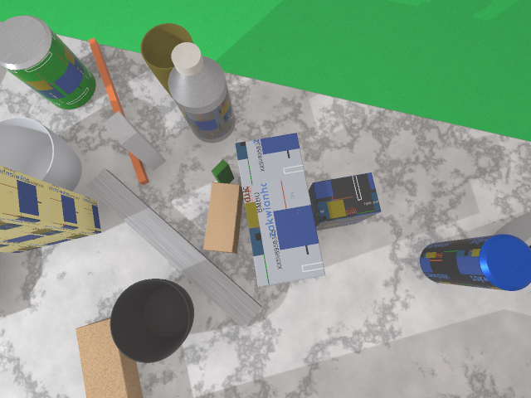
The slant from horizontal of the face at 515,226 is 90 deg.
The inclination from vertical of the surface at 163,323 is 90 deg.
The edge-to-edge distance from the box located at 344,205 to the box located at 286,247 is 0.8 cm.
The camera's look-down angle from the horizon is 79 deg.
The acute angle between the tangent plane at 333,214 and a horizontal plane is 1 deg.
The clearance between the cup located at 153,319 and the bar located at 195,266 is 1.3 cm.
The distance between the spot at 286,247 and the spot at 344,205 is 7.8 cm.
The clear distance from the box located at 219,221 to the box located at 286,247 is 0.5 cm.
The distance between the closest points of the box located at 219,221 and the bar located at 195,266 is 1.0 cm.
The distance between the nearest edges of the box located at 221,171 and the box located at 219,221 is 0.4 cm.
